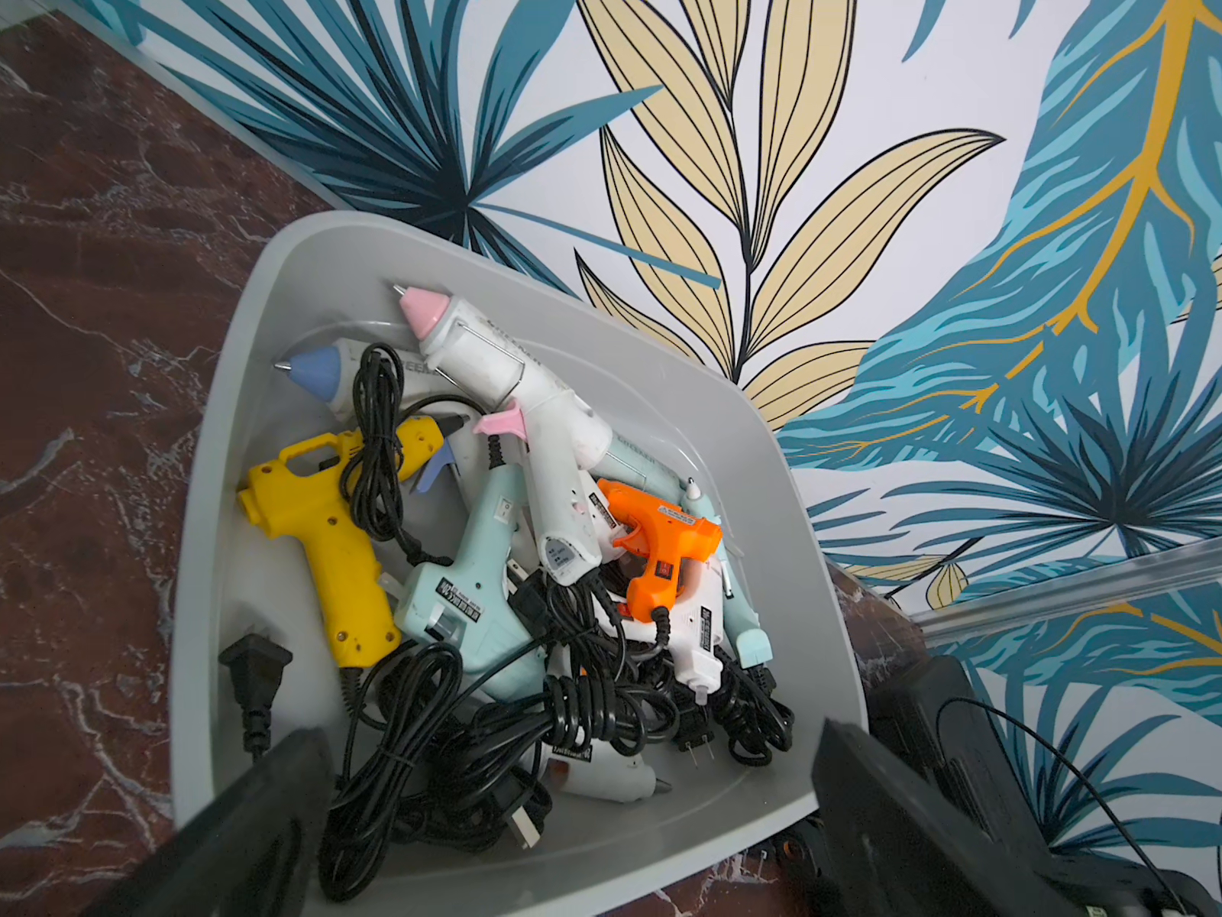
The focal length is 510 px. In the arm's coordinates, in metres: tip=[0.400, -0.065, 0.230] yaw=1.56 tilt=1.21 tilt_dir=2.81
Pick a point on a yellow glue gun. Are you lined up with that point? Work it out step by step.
Yellow glue gun: at (292, 504)
Where the gripper would land if lowered vertically: (261, 807)
Offset right in the image ≈ -0.032 m (measured parallel to the ground, though from here the point appears right of the landing spot)
Offset up in the image ≈ 0.116 m
Image right, in the arm's axes = (cos(yaw), sin(yaw)) = (cos(1.56), sin(1.56)) = (0.011, 1.000)
Image up, in the arm's axes = (-sin(yaw), cos(yaw)) = (-1.000, 0.011)
Move = offset right × image right + offset up × image up = -0.032 × (0.011, 1.000) + 0.116 × (-1.000, 0.011) = (-0.116, -0.031) m
New position = tip + move = (0.400, -0.065) + (-0.116, -0.031) = (0.284, -0.096) m
Length of the move = √((-0.116)² + (-0.031)²) = 0.120 m
Lined up (within 0.02 m)? 0.120 ≥ 0.02, so no
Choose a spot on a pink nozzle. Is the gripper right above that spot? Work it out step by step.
Pink nozzle: at (424, 303)
Where the gripper would land if lowered vertically: (261, 807)
Offset right in the image ≈ -0.009 m (measured parallel to the ground, though from here the point appears right of the landing spot)
Offset up in the image ≈ 0.232 m
Image right, in the arm's axes = (cos(yaw), sin(yaw)) = (cos(1.56), sin(1.56)) = (0.011, 1.000)
Image up, in the arm's axes = (-sin(yaw), cos(yaw)) = (-1.000, 0.011)
Move = offset right × image right + offset up × image up = -0.009 × (0.011, 1.000) + 0.232 × (-1.000, 0.011) = (-0.232, -0.006) m
New position = tip + move = (0.400, -0.065) + (-0.232, -0.006) = (0.168, -0.071) m
Length of the move = √((-0.232)² + (-0.006)²) = 0.232 m
Lined up (within 0.02 m)? 0.232 ≥ 0.02, so no
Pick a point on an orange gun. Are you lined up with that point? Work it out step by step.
Orange gun: at (668, 536)
Where the gripper would land if lowered vertically: (261, 807)
Offset right in the image ≈ 0.192 m
Offset up in the image ≈ 0.154 m
Image right, in the arm's axes = (cos(yaw), sin(yaw)) = (cos(1.56), sin(1.56)) = (0.011, 1.000)
Image up, in the arm's axes = (-sin(yaw), cos(yaw)) = (-1.000, 0.011)
Move = offset right × image right + offset up × image up = 0.192 × (0.011, 1.000) + 0.154 × (-1.000, 0.011) = (-0.152, 0.194) m
New position = tip + move = (0.400, -0.065) + (-0.152, 0.194) = (0.248, 0.129) m
Length of the move = √((-0.152)² + 0.194²) = 0.246 m
Lined up (within 0.02 m)? 0.246 ≥ 0.02, so no
